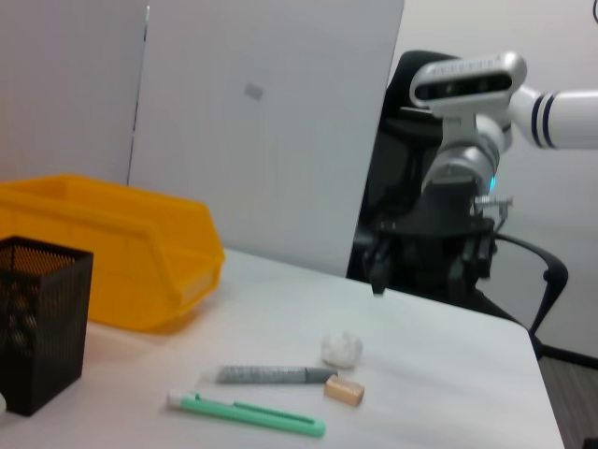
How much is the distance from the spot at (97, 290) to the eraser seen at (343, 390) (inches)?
roughly 10.2 inches

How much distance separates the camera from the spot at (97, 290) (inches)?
roughly 22.2 inches

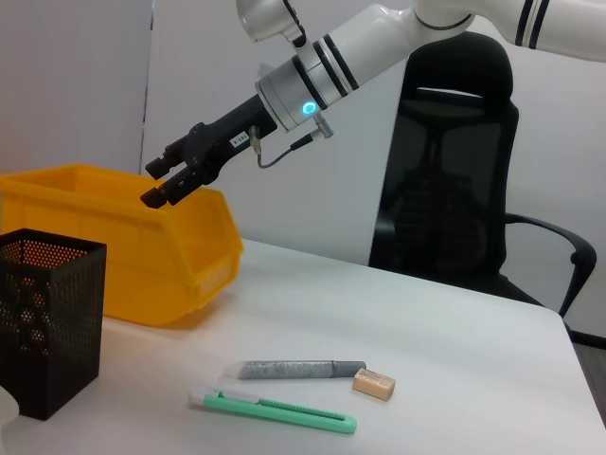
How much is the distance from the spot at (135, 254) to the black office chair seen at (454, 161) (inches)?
roughly 58.8 inches

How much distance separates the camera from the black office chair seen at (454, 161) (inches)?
roughly 73.0 inches

